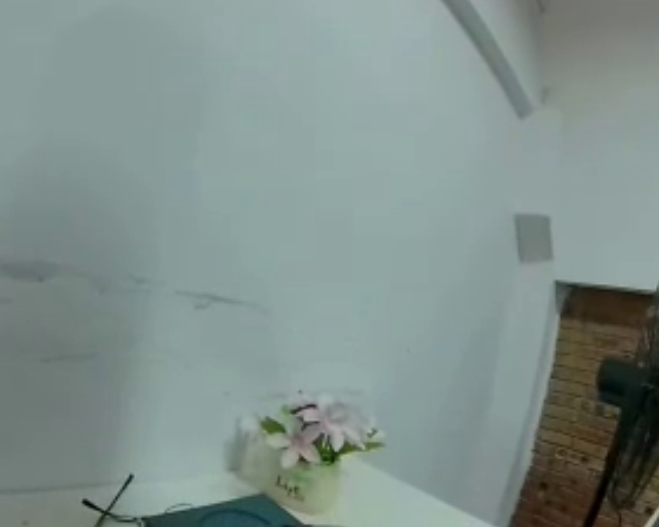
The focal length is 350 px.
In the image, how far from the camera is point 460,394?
116.9 cm

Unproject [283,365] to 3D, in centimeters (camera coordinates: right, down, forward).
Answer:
(-8.0, 18.0, 60.7)

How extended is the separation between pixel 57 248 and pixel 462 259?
1.057m

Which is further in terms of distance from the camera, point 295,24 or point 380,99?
point 380,99

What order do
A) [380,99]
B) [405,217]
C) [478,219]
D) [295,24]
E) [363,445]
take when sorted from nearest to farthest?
[363,445] < [295,24] < [380,99] < [405,217] < [478,219]

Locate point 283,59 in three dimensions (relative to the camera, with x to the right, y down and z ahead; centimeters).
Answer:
(-7.2, -36.5, 61.7)

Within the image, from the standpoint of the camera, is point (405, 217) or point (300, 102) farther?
point (405, 217)

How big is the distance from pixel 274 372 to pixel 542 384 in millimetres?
1419

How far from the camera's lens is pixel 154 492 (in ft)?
1.288

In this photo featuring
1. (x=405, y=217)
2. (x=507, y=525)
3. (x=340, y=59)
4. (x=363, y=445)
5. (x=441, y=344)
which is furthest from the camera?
(x=507, y=525)

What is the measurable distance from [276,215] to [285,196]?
0.039m

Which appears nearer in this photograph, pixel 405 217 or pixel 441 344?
pixel 405 217

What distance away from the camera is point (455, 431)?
1.177 metres

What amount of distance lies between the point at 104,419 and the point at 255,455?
9.52 inches

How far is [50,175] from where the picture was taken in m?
0.358

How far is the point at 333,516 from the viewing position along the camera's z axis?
44.9 cm

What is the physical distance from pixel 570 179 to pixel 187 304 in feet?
5.678

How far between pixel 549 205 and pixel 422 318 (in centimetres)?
91.4

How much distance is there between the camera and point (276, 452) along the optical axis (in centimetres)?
46.8

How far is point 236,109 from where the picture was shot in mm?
548

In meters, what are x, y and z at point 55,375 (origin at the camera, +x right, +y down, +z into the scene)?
(-0.337, 0.123, 0.344)

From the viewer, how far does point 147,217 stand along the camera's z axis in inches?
17.50

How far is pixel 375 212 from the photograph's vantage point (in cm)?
79.3
